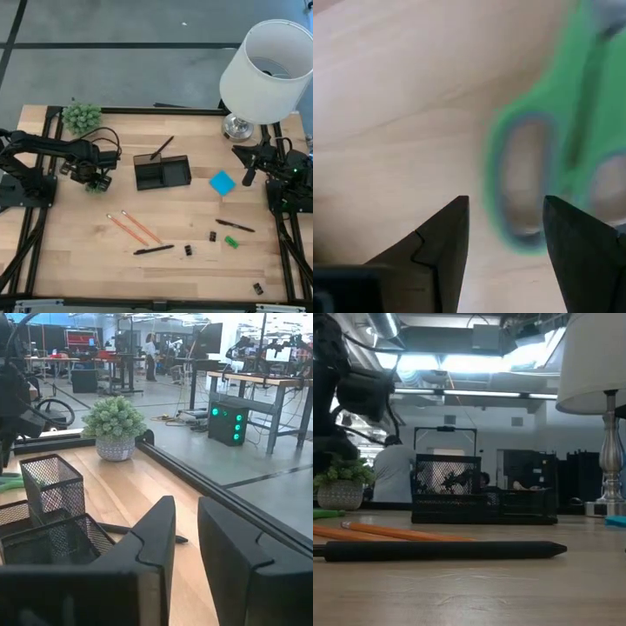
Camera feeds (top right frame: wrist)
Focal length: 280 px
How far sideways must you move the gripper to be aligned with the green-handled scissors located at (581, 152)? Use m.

0.033 m to the right.

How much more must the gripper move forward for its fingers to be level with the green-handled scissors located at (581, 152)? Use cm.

About 1.1 cm along the axis.

